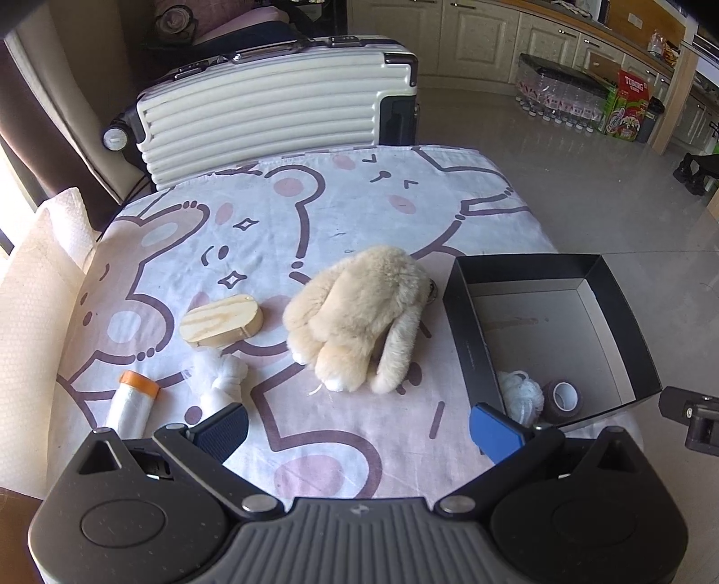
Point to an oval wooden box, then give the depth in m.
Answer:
(222, 320), 0.336 m

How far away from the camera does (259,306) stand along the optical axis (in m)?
0.369

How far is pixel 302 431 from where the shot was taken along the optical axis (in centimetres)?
29.7

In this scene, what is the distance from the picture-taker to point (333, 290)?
0.297 metres

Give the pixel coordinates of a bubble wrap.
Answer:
(40, 292)

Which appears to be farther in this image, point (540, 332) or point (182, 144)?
point (182, 144)

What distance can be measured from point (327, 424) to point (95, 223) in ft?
1.956

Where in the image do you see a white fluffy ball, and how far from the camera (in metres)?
(521, 397), 0.257 metres

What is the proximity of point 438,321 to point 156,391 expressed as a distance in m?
0.314

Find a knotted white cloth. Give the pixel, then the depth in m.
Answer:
(222, 379), 0.291 m

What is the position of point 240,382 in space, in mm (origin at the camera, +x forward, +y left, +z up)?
(304, 112, -50)

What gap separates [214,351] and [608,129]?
5.811ft

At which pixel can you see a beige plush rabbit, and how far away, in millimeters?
(355,314), 285 millimeters

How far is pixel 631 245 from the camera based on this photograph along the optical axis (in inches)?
26.69

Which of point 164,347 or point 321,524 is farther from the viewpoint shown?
point 164,347

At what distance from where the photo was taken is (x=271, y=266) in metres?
0.399

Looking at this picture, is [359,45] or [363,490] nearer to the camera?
[363,490]

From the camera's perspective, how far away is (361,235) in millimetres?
421

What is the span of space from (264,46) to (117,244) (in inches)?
16.42

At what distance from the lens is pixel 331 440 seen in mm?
293

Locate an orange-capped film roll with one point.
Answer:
(132, 402)

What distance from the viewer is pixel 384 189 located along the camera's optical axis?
1.550 ft

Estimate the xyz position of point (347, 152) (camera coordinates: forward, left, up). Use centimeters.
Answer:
(50.9, 1.9, 29.5)
